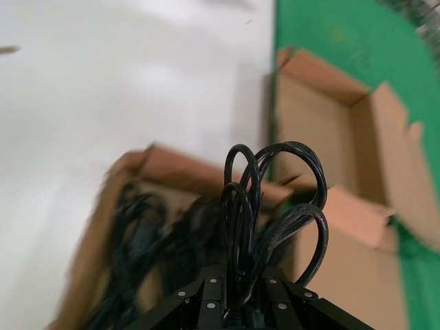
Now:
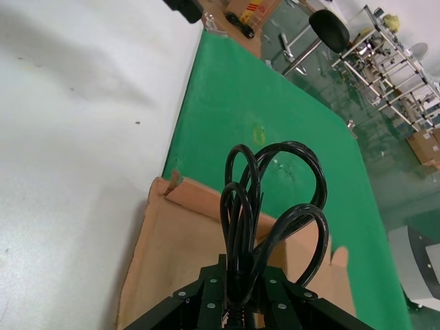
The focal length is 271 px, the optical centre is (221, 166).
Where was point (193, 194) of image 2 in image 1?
[303, 64]
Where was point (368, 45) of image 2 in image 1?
out of view
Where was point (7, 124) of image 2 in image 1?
[175, 21]
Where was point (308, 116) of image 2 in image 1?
[377, 22]
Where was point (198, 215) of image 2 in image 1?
[303, 86]
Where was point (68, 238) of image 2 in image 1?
[228, 90]
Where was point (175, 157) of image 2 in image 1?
[280, 47]
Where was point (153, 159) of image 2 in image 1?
[264, 48]
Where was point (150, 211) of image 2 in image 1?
[278, 72]
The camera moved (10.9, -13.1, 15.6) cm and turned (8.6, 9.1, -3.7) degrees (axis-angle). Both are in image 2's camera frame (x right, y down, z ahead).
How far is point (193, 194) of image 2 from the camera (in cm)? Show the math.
Same point in image 1: (303, 64)
Lens distortion: small
With the camera's turn undone = (303, 64) rotated by (-8.6, -9.1, 3.7) degrees = (260, 115)
Parallax in y = 115 - 194 = -79 px
Pixels from centre = 115 - 166 = -51 px
Depth = (focal length × move down - pixels from centre × move ahead) / parallax = (271 × (-13.1) - (-51) × 15.6) / (-79) = (-3550.1 - (-795.6)) / (-79) = -2754.5 / (-79) = 34.9 cm
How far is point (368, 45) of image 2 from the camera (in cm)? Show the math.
Same point in image 1: out of view, so can't triangulate
Depth by eye ≈ 388.9 cm
